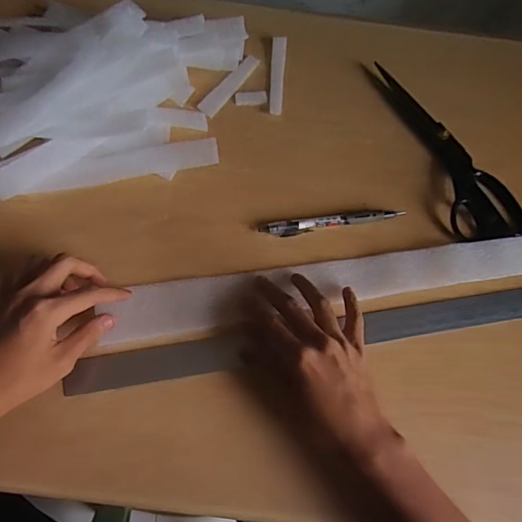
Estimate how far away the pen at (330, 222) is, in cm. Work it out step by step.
Edge pixels: (260, 232), (405, 212)
Real span across the view ≈ 14.4 cm
Apparent span = √((405 - 260)² + (232 - 212)²) = 146 px
Focal length ≈ 440 px
Distance = focal length · real span / apparent span = 440 · 14.4 / 146 = 43.4 cm
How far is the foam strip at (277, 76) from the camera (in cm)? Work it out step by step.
Edge pixels: (279, 36), (274, 115)
Real span across the view ≈ 8.9 cm
Apparent span = √((279 - 274)² + (115 - 36)²) = 79 px
Distance = focal length · real span / apparent span = 440 · 8.9 / 79 = 49.6 cm
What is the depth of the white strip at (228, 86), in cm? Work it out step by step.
Edge pixels: (203, 112), (257, 58)
Real span across the view ≈ 8.5 cm
Apparent span = √((257 - 203)² + (112 - 58)²) = 76 px
Distance = focal length · real span / apparent span = 440 · 8.5 / 76 = 49.2 cm
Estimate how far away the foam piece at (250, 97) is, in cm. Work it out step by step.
Edge pixels: (234, 99), (267, 98)
Real span across the view ≈ 3.7 cm
Apparent span = √((267 - 234)² + (99 - 98)²) = 33 px
Distance = focal length · real span / apparent span = 440 · 3.7 / 33 = 49.3 cm
